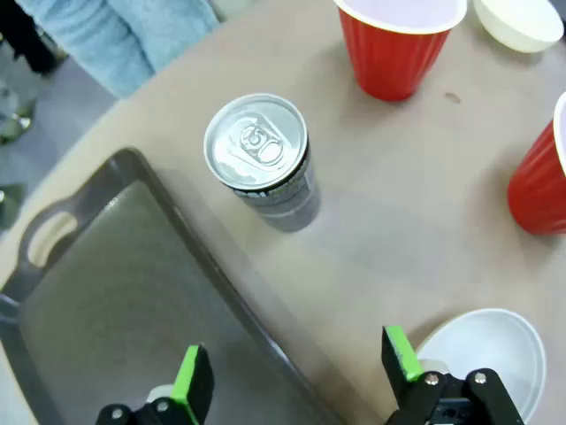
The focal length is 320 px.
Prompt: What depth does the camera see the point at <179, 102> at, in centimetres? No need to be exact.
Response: 30 cm

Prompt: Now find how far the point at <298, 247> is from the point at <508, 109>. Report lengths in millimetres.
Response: 240 mm

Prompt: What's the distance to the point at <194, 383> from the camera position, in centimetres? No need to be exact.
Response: 10 cm

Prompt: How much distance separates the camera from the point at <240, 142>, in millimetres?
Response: 150 mm

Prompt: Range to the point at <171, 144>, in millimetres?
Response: 285 mm

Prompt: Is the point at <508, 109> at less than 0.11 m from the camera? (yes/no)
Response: No

